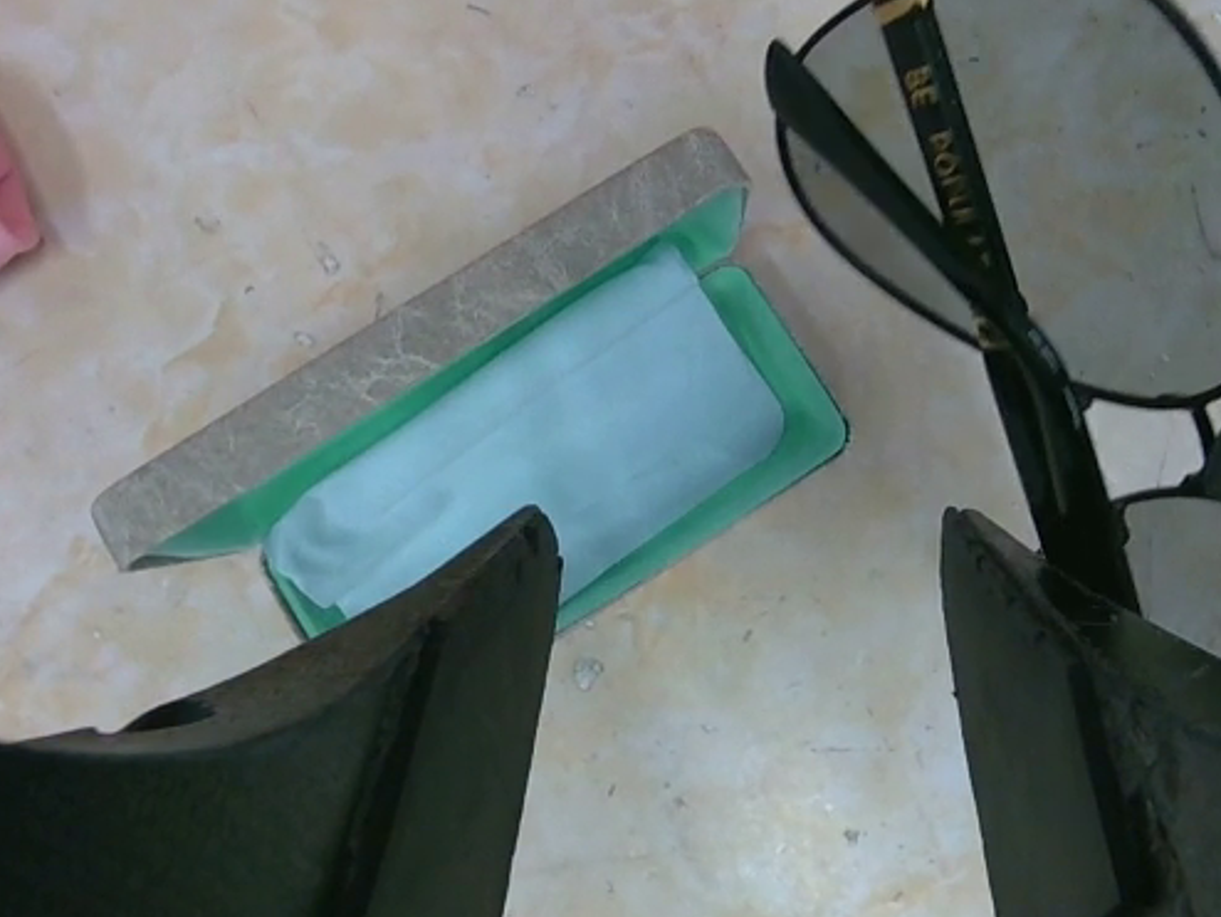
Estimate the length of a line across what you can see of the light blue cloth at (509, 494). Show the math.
Real size: about 13.4 cm
Edge pixels: (343, 612), (730, 338)
Size in the image = sqrt((730 - 343)^2 + (612 - 338)^2) = 474 px
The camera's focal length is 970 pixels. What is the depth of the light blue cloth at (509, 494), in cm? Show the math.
Distance = focal length * real size / size in the image = 970 * 13.4 / 474 = 27.4 cm
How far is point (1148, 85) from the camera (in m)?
0.097
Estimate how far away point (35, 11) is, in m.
0.294
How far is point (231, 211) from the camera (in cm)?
29.0
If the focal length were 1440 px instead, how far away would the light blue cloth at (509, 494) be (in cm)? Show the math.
Distance = focal length * real size / size in the image = 1440 * 13.4 / 474 = 40.7 cm
